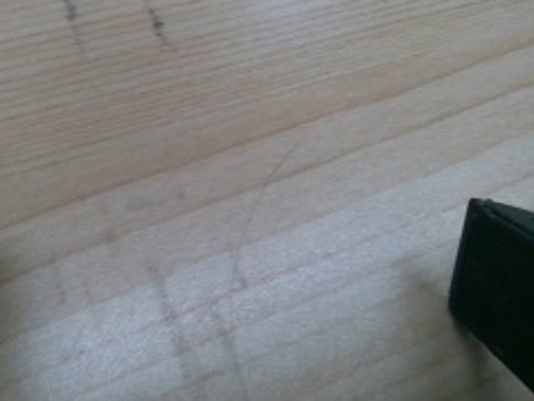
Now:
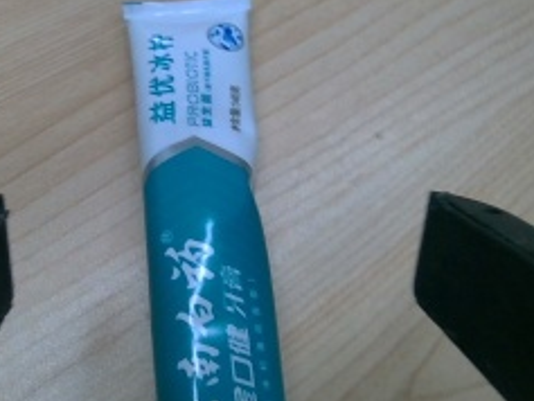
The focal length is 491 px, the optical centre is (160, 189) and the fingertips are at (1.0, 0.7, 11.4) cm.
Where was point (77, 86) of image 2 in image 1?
[495, 26]
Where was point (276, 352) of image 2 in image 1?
out of view
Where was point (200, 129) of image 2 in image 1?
out of view
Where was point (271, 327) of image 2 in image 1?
out of view
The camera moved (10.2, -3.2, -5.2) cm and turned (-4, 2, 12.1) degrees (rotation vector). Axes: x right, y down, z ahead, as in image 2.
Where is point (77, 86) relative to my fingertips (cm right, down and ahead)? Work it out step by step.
In image 1: (495, 26)
Lens distortion: small
With the camera's turn undone = (495, 26) rotated by (4, -2, -12.1) degrees = (435, -75)
Disparity in x = 435 - 77 = 358 px
Pixels from centre = 435 - 160 = 275 px
Depth = (focal length * move right - pixels from centre * move ahead) / disparity = (491 * 10.2 - 275 * (-5.2)) / 358 = (5008.2 - (-1430)) / 358 = 6438.2 / 358 = 18.0 cm
Right of the camera = (x - centre x) * depth / focal length = (77 - 160) * 18.0 / 491 = -3.0 cm
Down from the camera = (y - centre y) * depth / focal length = (86 - 189) * 18.0 / 491 = -3.8 cm
From the fingertips = (right, down, depth) - fingertips = (-3.0, -3.8, 18.0) - (1.0, 0.7, 11.4) = (-4.0, -4.5, 6.6) cm
Is that point where the fingertips would close? no
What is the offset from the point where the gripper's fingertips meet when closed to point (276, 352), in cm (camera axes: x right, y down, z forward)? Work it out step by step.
In image 1: out of view, so can't triangulate
Estimated depth ≈ 12.4 cm
Right of the camera = (x - centre x) * depth / focal length = (276 - 160) * 12.4 / 491 = 2.9 cm
Down from the camera = (y - centre y) * depth / focal length = (352 - 189) * 12.4 / 491 = 4.1 cm
From the fingertips = (right, down, depth) - fingertips = (2.9, 4.1, 12.4) - (1.0, 0.7, 11.4) = (1.9, 3.4, 1.0) cm
Is that point where the fingertips would close? no
